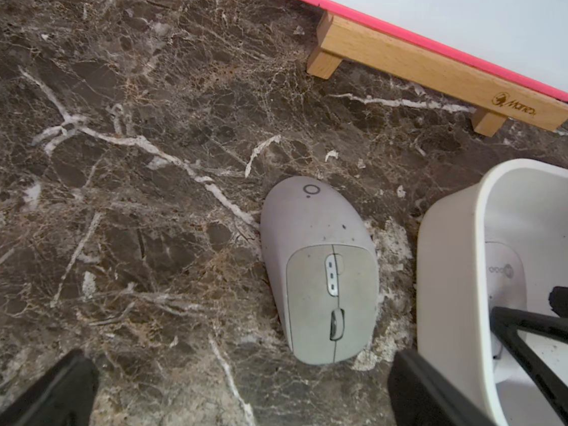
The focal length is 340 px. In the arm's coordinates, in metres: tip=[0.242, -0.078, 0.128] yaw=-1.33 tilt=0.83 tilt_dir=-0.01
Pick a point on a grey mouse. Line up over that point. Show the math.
Grey mouse: at (319, 247)
Where the gripper would land: (192, 331)
Offset right in the image ≈ 0.065 m
Offset up in the image ≈ 0.043 m
Image right, in the arm's axes = (cos(yaw), sin(yaw)) = (cos(-1.33), sin(-1.33)) = (0.238, -0.971)
Image up, in the arm's axes = (-sin(yaw), cos(yaw)) = (0.971, 0.238)
Move = offset right * image right + offset up * image up = 0.065 * (0.238, -0.971) + 0.043 * (0.971, 0.238) = (0.057, -0.053) m
New position = tip + move = (0.242, -0.078) + (0.057, -0.053) = (0.299, -0.131) m
Length of the move = sqrt(0.057^2 + (-0.053)^2) = 0.078 m
Lined up already (within 0.02 m)? 0.078 >= 0.02, so no
